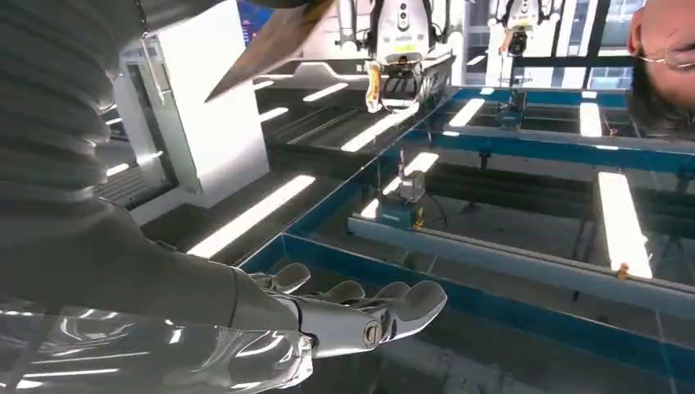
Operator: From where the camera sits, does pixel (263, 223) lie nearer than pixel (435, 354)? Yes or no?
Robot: No
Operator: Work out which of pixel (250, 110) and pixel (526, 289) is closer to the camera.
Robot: Pixel (526, 289)
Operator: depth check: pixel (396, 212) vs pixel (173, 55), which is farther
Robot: Pixel (173, 55)
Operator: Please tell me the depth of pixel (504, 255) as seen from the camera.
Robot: 2.12 meters
